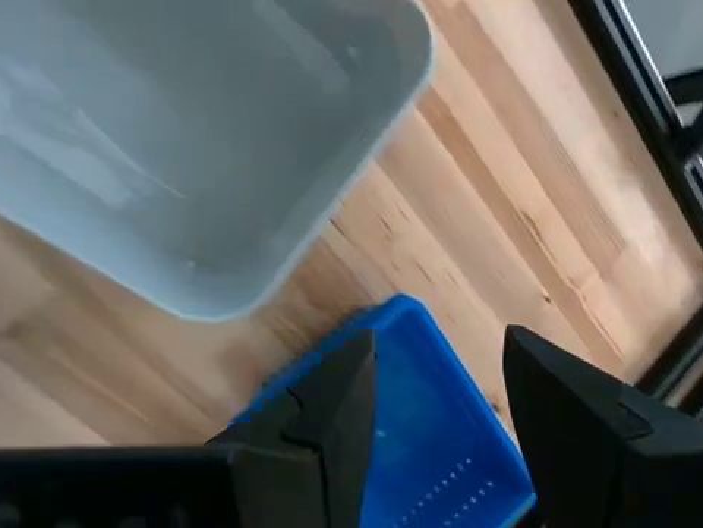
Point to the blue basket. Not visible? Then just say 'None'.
[406, 396]
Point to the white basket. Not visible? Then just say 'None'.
[172, 147]
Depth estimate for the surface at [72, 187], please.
10.2 inches
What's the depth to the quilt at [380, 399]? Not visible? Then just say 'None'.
None
